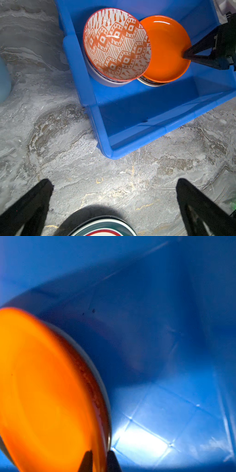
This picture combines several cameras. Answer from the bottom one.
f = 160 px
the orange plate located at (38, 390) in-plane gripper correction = Left 0.051 metres / up 0.012 metres.
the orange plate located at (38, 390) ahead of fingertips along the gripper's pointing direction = 0.053 metres.
